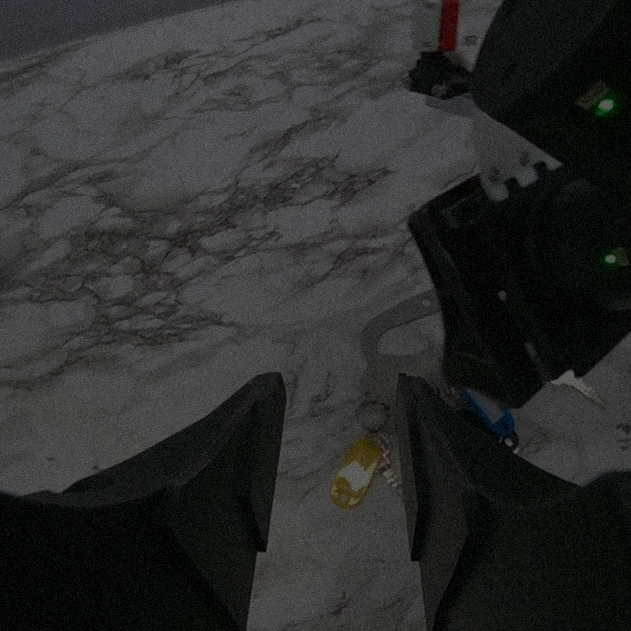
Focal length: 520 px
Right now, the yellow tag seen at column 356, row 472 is 208 millimetres from the gripper tips.
